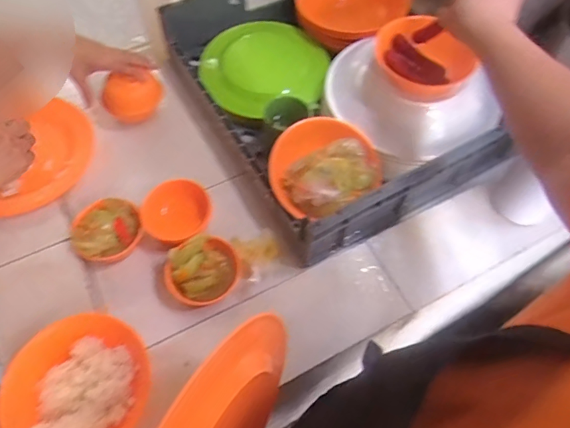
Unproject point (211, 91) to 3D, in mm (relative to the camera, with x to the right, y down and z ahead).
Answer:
(-135, -226, 822)

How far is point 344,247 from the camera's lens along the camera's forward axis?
2.299 feet

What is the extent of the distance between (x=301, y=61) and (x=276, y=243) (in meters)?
0.421

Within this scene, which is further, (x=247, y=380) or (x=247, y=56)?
(x=247, y=56)

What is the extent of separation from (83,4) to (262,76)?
0.497 metres

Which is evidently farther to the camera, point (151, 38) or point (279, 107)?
point (151, 38)

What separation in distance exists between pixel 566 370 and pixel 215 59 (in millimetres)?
823

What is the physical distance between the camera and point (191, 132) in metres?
0.897

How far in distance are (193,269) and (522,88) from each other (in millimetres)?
495

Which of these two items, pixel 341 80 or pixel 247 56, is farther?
pixel 247 56

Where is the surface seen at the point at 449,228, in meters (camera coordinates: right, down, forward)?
(0.266, 0.024, 0.715)

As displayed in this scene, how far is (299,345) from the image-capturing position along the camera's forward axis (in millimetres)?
656

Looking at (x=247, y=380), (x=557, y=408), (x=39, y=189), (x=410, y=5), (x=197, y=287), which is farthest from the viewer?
(x=410, y=5)

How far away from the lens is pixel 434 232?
2.353 ft

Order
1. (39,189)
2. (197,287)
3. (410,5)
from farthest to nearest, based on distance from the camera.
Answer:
(410,5) > (39,189) > (197,287)

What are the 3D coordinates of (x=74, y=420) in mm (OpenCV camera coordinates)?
(-252, 248, 543)

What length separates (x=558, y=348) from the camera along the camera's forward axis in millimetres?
258

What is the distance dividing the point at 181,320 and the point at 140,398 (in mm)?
137

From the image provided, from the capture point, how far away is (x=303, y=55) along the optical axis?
3.036 feet

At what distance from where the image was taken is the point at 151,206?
70.2 centimetres

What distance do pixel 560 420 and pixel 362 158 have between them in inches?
20.80

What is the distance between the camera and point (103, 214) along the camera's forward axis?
2.276 feet

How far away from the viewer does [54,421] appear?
0.538m
